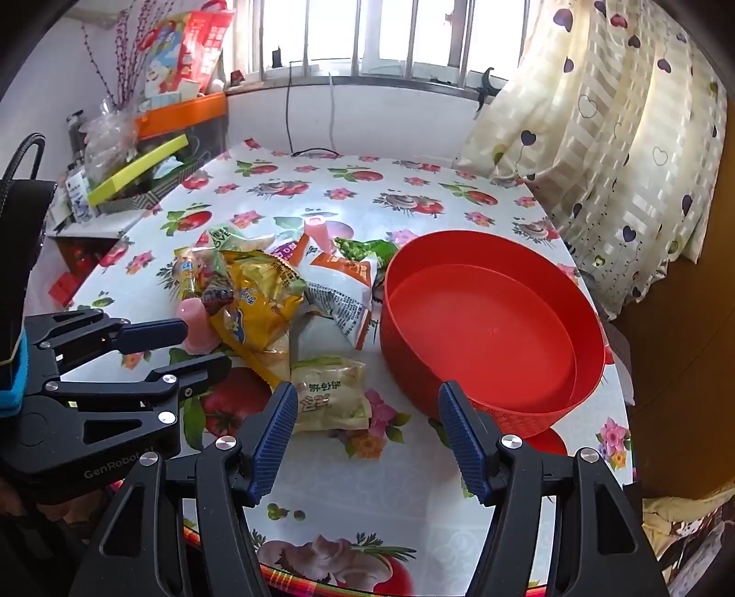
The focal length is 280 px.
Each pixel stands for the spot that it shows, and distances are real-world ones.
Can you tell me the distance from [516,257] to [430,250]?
106 millimetres

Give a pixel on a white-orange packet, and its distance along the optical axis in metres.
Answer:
(345, 294), 0.224 metres

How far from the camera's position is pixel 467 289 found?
11.75 inches

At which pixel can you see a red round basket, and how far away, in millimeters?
(487, 331), 259 millimeters

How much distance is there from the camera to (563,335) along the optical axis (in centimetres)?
25.6

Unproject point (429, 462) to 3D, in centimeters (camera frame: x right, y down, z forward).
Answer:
(4.5, 10.7, 17.8)

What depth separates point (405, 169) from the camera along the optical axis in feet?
1.944

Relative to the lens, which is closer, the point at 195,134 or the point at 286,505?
the point at 286,505

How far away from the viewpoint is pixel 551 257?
37.2 centimetres

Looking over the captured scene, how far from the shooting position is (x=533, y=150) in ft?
1.828

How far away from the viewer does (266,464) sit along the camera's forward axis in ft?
0.245

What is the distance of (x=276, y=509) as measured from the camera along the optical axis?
148 mm

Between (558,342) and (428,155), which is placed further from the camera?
(428,155)

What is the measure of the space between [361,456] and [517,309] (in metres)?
0.225

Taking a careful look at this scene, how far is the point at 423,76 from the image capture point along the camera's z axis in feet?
1.775

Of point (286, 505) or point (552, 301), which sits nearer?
point (286, 505)

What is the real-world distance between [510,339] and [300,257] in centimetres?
21.8

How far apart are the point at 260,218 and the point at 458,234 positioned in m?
0.290

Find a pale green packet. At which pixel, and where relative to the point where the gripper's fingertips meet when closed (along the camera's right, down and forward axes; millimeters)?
(331,395), offset (-26, 22, 62)

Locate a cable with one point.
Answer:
[314,149]

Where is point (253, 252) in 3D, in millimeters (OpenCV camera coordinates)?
(-88, -46, 204)

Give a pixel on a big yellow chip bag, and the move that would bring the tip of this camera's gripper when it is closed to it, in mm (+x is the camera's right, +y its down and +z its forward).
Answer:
(257,303), offset (-78, -43, 60)

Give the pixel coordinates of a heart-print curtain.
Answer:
(611, 152)
